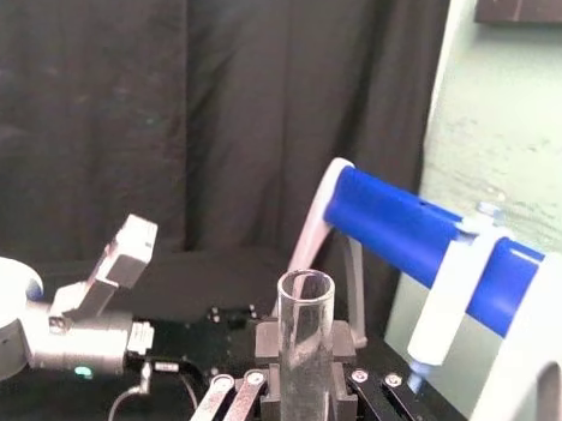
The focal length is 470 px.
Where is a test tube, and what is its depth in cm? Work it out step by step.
Location: (306, 290)
Edge pixels: (279, 352), (332, 352)
Apparent size = 332 - 279 = 53 px
True size ≈ 1.5 cm
Distance = focal length * true size / apparent size = 470 * 1.5 / 53 = 13.3 cm
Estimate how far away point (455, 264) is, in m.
0.374
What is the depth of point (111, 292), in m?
0.379
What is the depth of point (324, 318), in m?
0.132
